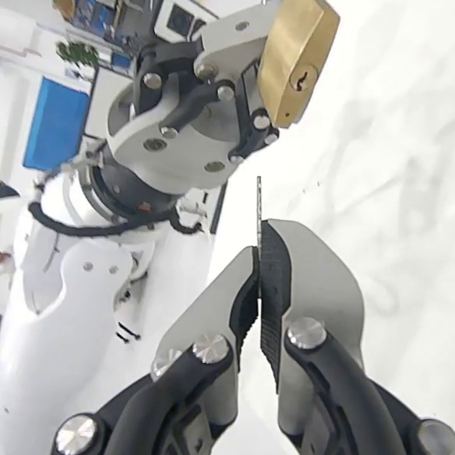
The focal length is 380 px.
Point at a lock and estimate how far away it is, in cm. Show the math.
Location: (296, 54)
Endpoints: (265, 44), (323, 68)
Apparent size = √((323 − 265)² + (68 − 44)²) = 63 px
Physical size ≈ 2.9 cm
Distance = focal length × physical size / apparent size = 380 × 2.9 / 63 = 17.5 cm
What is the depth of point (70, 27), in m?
4.876
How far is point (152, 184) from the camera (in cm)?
24.5
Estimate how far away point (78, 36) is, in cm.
500.9
